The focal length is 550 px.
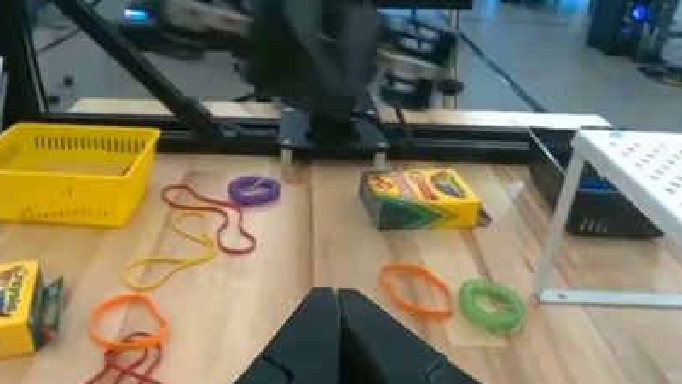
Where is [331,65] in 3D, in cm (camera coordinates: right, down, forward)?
(-0.6, -6.4, 28.6)

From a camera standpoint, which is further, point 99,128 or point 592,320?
point 99,128

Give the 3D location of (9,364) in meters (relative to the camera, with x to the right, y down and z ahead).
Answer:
(-0.215, 0.112, 0.335)

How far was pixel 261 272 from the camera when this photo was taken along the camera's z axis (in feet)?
1.459

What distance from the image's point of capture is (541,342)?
40.0 centimetres

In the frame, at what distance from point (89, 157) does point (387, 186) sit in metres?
0.312

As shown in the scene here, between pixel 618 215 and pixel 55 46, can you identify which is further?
pixel 55 46

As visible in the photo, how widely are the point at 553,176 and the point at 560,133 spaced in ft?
0.444

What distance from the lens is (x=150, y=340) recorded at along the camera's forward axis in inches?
14.19

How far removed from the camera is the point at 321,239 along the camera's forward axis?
19.53 inches

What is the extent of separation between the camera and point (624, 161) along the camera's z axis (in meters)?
0.345

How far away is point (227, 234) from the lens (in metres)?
0.490

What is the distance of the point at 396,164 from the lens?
64.9cm

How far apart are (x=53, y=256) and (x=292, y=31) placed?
0.969 feet

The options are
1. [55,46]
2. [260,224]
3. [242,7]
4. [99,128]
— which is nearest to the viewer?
[242,7]

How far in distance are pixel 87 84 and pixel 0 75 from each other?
9.482 feet

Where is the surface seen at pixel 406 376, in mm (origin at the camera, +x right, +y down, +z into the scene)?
(8, 23, 69)

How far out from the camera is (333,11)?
31.8cm

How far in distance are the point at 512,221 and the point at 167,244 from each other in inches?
12.83

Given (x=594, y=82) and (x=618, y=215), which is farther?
(x=594, y=82)

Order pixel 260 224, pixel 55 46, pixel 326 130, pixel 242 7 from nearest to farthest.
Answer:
pixel 242 7 → pixel 260 224 → pixel 326 130 → pixel 55 46

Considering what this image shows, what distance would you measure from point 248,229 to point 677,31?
15.028ft

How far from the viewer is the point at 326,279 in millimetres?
445
